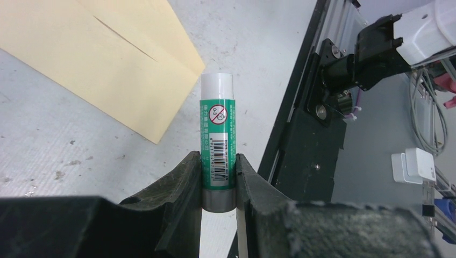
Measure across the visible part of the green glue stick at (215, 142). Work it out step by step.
Actual size ≈ 1.9 cm
Edge pixels: (201, 143), (235, 142)
Size in the image = √((235 − 201)² + (143 − 142)²) = 34 px
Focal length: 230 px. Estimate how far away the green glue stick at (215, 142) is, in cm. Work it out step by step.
Distance from the camera = focal length × actual size / size in the image = 230 × 1.9 / 34 = 12.9 cm
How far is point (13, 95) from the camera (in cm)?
21.1
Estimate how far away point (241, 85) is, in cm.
35.8
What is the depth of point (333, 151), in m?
0.450
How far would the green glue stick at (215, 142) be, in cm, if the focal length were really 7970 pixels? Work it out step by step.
Distance from the camera = focal length × actual size / size in the image = 7970 × 1.9 / 34 = 445.4 cm
